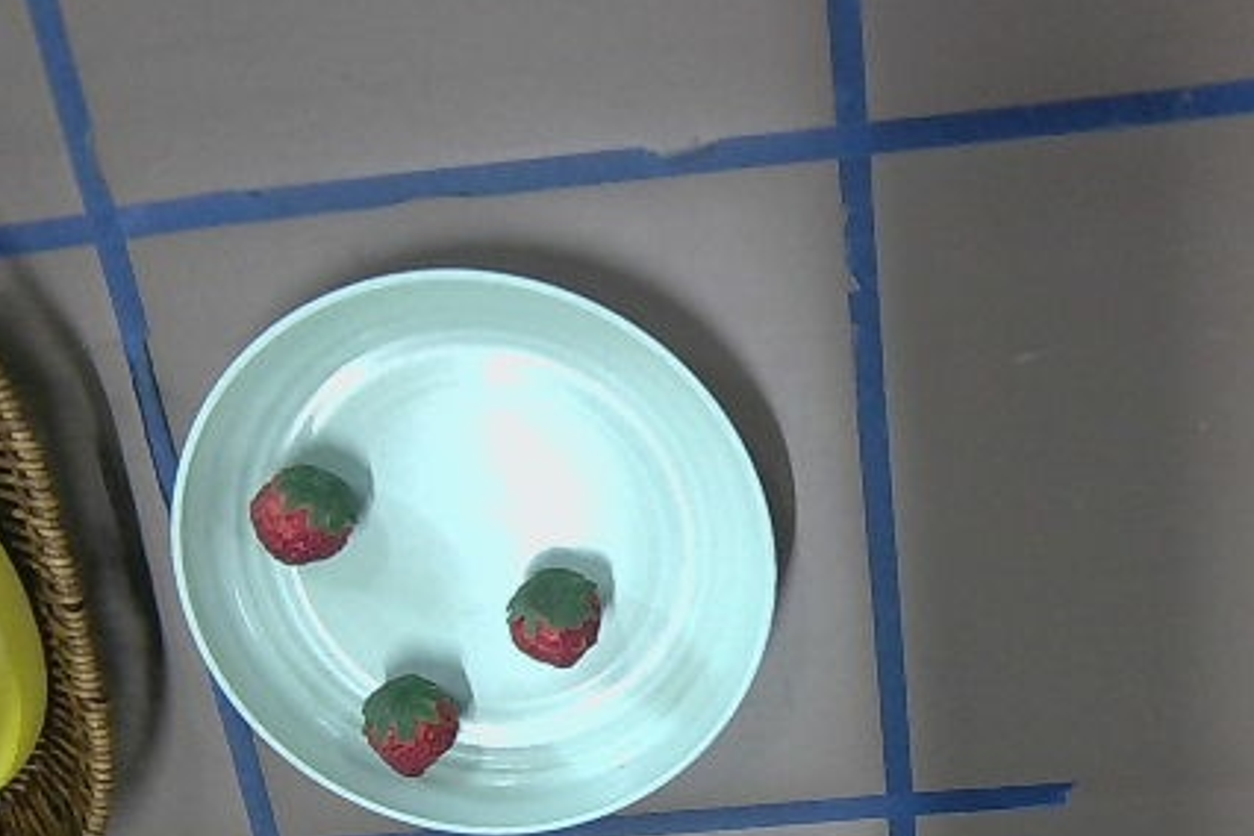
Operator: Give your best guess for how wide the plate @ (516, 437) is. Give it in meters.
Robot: 0.195 meters
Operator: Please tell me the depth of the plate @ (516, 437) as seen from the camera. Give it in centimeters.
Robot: 45.1 centimeters
